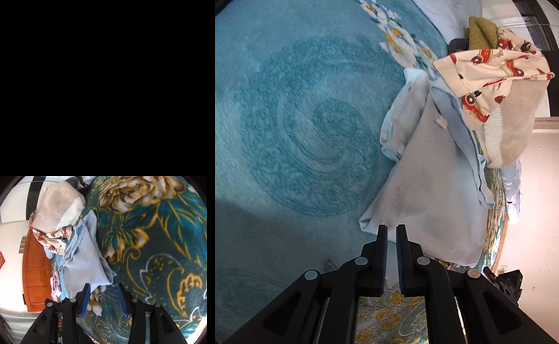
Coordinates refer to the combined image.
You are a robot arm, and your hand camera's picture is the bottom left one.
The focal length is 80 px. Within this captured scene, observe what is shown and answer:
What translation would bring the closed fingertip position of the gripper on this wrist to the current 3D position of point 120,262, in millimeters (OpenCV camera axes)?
(28, -41, 2)

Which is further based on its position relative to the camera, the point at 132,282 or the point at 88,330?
the point at 88,330

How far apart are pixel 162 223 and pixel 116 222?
0.279 ft

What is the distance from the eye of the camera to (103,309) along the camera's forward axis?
17.1 cm

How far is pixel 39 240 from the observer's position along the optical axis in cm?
33.2

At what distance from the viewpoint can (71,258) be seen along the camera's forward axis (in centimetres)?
25.9

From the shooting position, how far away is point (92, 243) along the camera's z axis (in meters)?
0.17

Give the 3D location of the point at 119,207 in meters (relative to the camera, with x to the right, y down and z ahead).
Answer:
(0.033, -0.113, 0.124)

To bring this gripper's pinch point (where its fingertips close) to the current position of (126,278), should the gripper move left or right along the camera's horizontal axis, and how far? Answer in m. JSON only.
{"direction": "right", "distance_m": 0.037}

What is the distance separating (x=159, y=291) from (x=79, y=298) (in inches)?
3.93

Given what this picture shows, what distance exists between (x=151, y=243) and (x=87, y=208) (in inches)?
9.97

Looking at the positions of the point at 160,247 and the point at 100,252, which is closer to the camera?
the point at 160,247

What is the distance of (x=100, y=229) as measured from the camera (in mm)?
172

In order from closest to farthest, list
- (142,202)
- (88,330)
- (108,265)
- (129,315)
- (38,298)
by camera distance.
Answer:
(129,315) < (142,202) < (108,265) < (88,330) < (38,298)

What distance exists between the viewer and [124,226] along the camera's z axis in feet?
0.40

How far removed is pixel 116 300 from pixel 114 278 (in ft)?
0.14

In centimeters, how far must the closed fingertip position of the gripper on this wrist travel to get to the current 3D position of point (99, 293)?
6.7

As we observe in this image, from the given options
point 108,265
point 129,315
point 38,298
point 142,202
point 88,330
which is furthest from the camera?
point 38,298

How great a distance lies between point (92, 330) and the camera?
0.23 meters

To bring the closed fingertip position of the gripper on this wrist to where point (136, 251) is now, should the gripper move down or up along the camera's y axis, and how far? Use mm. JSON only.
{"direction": "up", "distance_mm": 55}

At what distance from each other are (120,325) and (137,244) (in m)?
0.16

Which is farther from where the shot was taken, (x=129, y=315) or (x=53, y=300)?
(x=53, y=300)

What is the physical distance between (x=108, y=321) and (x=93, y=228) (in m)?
0.23

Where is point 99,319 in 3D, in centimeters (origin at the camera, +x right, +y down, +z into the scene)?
(-1.1, 15.7, 18.7)

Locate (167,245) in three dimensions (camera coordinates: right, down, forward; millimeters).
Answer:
(78, -23, 71)

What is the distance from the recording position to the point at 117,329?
0.14 metres

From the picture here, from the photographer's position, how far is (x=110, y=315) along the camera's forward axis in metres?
0.15
